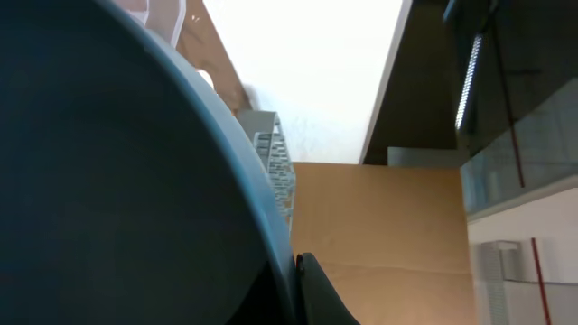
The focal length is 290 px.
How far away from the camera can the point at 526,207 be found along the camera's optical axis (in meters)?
1.781

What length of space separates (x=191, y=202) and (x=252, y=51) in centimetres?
58.4

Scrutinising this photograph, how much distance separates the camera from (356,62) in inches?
25.74

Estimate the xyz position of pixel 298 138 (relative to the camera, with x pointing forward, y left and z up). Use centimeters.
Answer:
(107.8, -2.7, 9.1)

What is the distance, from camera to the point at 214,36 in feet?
1.903

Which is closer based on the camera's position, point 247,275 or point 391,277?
point 247,275

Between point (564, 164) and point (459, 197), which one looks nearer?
point (459, 197)

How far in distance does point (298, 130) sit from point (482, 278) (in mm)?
2048

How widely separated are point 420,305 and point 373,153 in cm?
62.9

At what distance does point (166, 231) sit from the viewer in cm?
12.3

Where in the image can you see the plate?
(117, 181)

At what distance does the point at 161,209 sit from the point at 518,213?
2.297m

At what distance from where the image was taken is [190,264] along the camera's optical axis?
0.401 ft

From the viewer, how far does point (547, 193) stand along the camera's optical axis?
160.0cm

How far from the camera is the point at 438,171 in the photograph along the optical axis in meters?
1.262

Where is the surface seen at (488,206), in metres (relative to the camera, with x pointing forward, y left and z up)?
(2.036, -1.381, -0.301)

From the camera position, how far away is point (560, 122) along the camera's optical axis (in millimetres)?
1508

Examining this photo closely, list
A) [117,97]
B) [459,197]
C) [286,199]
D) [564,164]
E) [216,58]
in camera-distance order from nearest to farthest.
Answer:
[117,97] < [216,58] < [286,199] < [459,197] < [564,164]
